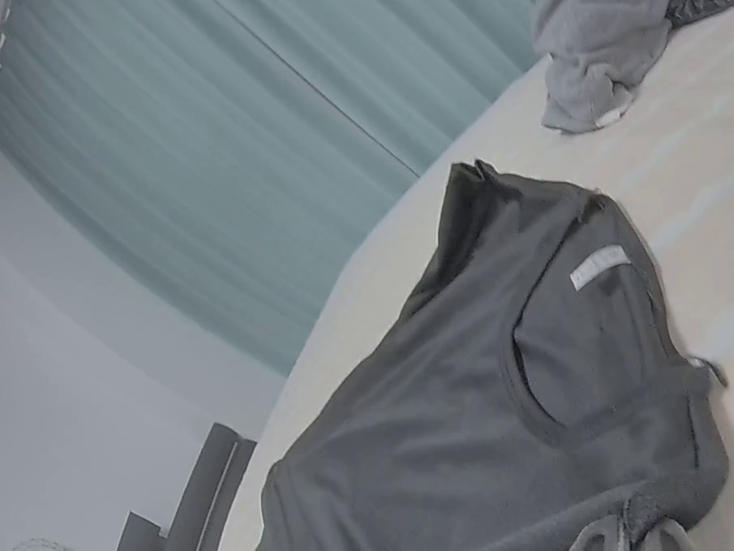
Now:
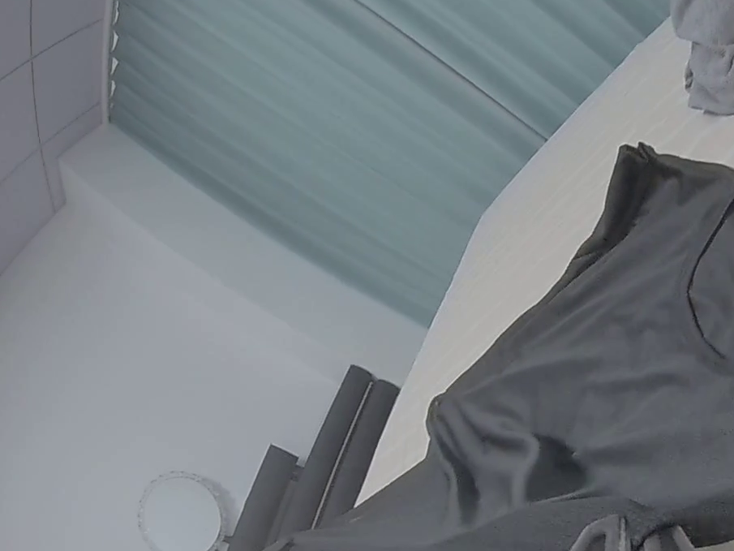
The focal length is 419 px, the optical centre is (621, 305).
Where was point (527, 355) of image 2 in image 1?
[355, 413]
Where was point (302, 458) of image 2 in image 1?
[165, 527]
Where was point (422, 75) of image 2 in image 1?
[295, 103]
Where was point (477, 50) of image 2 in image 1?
[353, 80]
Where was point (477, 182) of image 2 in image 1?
[348, 221]
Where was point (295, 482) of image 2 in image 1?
out of view
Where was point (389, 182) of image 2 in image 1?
[256, 219]
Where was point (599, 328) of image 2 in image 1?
[422, 380]
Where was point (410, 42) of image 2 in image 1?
[286, 68]
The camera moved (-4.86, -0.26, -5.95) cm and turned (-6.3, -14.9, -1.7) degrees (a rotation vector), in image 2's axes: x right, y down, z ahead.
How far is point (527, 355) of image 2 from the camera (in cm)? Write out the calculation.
Match in image 1: (355, 413)
Lens distortion: too large to triangulate
Depth by eye ≈ 48.2 cm
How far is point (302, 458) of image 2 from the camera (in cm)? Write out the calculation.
Match in image 1: (165, 527)
Lens distortion: too large to triangulate
Depth by eye ≈ 185.7 cm
